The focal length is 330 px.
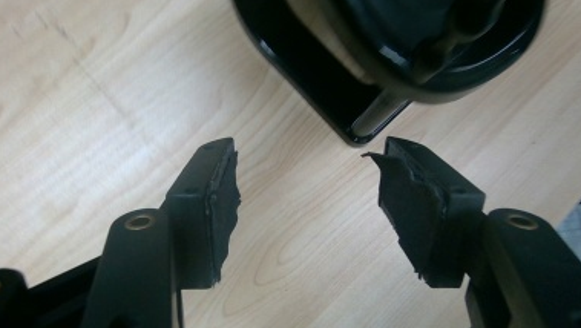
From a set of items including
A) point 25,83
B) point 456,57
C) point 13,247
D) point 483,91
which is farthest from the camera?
point 483,91

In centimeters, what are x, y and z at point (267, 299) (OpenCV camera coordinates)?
(-1.6, 9.5, 23.2)

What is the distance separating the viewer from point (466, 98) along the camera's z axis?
274 millimetres

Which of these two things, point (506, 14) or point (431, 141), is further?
point (431, 141)

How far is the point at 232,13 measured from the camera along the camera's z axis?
0.272 meters

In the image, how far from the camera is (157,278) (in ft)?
0.191

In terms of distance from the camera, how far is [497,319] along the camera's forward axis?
0.221 ft

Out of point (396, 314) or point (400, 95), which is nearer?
point (400, 95)

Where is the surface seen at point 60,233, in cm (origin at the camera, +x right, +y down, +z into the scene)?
(-16.2, 4.9, 22.9)

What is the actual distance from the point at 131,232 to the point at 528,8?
0.196 metres

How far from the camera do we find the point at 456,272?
0.083 meters

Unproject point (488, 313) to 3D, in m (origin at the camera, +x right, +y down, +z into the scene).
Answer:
(0.041, 0.031, 0.069)

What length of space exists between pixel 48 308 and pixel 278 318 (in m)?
0.188

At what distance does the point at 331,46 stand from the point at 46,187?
0.236m

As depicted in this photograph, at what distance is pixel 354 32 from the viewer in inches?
5.67

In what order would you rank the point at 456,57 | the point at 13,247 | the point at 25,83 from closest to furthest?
the point at 456,57
the point at 13,247
the point at 25,83

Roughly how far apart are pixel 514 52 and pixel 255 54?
0.175 meters

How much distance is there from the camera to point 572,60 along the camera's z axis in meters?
0.290

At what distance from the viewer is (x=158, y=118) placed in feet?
0.820

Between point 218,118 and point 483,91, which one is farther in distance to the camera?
point 483,91

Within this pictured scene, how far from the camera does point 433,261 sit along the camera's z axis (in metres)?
0.083

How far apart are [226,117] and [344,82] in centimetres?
9.4

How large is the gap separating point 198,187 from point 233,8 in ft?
0.773
